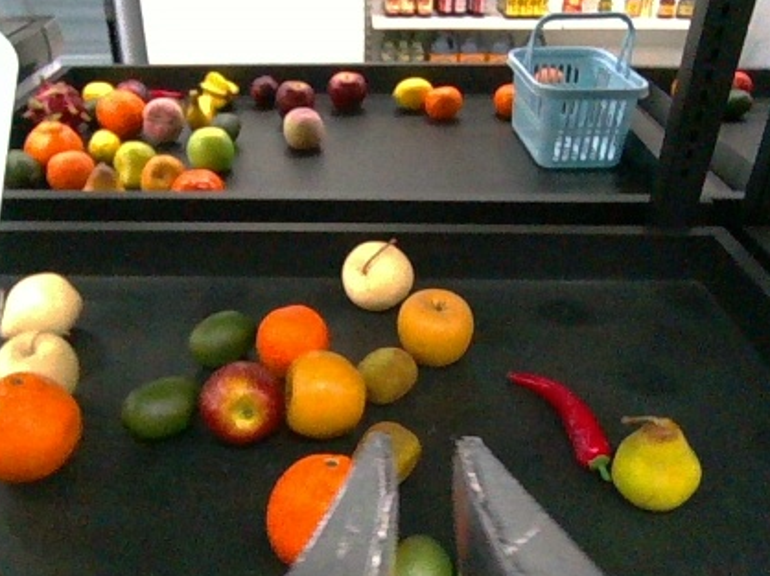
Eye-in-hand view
The yellow-green fruit near (654, 462) narrower than 2 inches? (yes/no)
Answer: no
Toward which side of the frame must the orange near (306, 490) be moved to get to the yellow-green fruit near (654, 462)? Say left or right.
Answer: right
